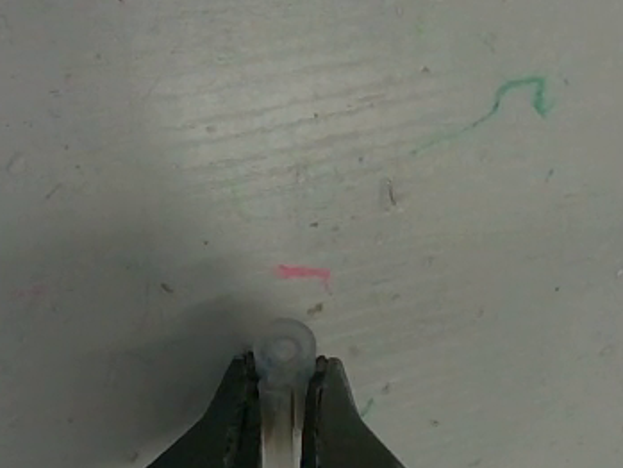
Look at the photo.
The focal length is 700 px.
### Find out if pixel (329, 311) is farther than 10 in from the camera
no

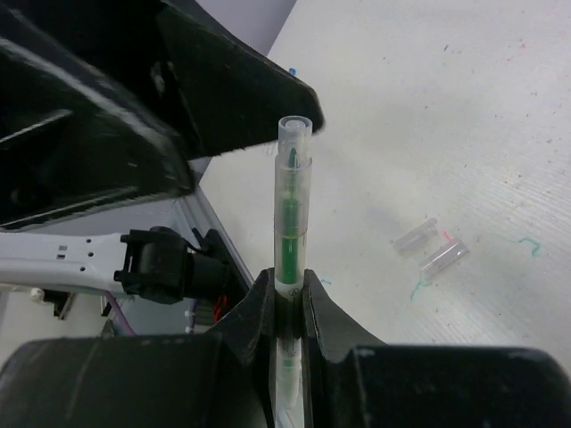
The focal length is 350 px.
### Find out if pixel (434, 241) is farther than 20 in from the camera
no

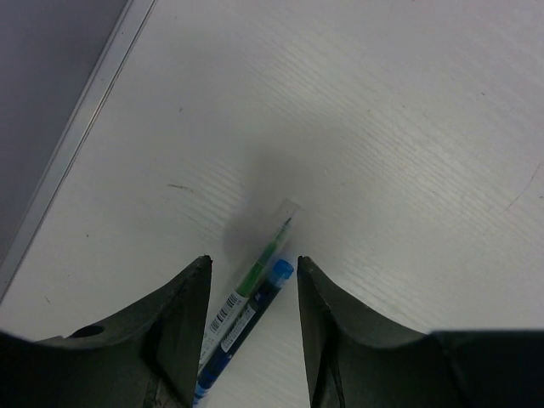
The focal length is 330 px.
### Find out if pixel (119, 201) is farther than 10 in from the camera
no

